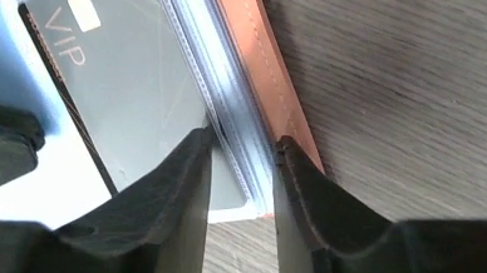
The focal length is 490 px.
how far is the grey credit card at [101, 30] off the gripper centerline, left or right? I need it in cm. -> I'd say 4 cm left.
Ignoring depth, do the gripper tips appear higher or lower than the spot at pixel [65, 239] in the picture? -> In the picture, the gripper tips appear higher than the spot at pixel [65, 239].
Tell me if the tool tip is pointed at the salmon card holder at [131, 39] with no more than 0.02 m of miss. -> No.
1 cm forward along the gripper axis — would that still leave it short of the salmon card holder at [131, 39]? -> Yes.
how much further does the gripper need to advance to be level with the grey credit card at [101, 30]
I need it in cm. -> Estimated 3 cm.
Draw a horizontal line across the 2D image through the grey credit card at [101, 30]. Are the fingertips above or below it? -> In the 2D image, the fingertips are below the grey credit card at [101, 30].
